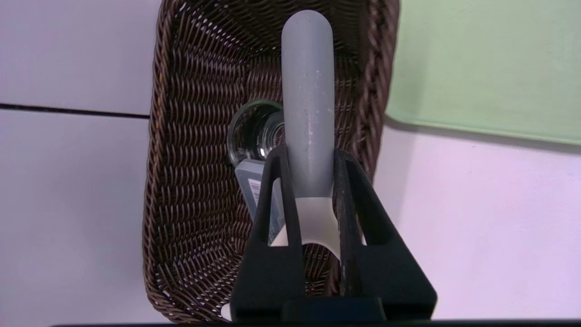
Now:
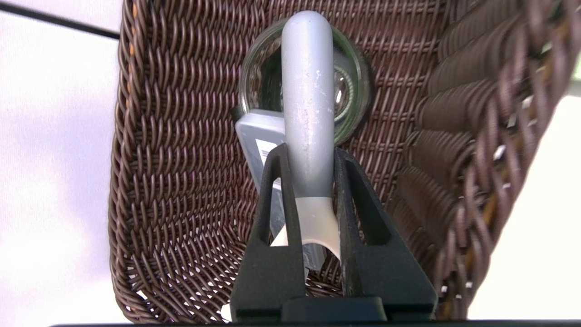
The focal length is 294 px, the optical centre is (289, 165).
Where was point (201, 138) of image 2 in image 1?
[204, 177]
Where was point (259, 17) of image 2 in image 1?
[240, 92]
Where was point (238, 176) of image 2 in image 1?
[232, 203]
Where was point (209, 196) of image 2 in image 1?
[211, 219]
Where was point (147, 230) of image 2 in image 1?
[168, 245]
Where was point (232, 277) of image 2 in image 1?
[231, 278]
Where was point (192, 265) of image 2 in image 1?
[201, 271]
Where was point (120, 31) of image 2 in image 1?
[149, 113]
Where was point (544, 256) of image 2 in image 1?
[439, 241]
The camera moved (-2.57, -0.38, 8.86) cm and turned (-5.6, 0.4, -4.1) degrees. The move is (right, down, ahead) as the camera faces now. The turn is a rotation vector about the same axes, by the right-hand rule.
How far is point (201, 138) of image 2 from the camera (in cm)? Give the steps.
In image 1: (204, 177)
Lens distortion: small
With the camera's turn undone = (204, 177) rotated by (5.6, -0.4, 4.1) degrees = (202, 142)
Shift in y = 142 − 138 = 4 px, too small to triangulate
Depth ≈ 21.5 cm
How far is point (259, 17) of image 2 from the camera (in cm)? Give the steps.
In image 1: (240, 92)
Lens distortion: small
With the camera's turn undone = (240, 92) rotated by (5.6, -0.4, 4.1) degrees = (243, 57)
Shift in y = 57 − 17 = 40 px
Pixels from centre = 57 − 165 = -108 px
Depth = (focal length × move down − pixels from centre × move ahead) / shift = (294 × (-0.38) − (-108) × 8.86) / 40 = (-111.72 − (-956.88)) / 40 = 845.16 / 40 = 21.1 cm
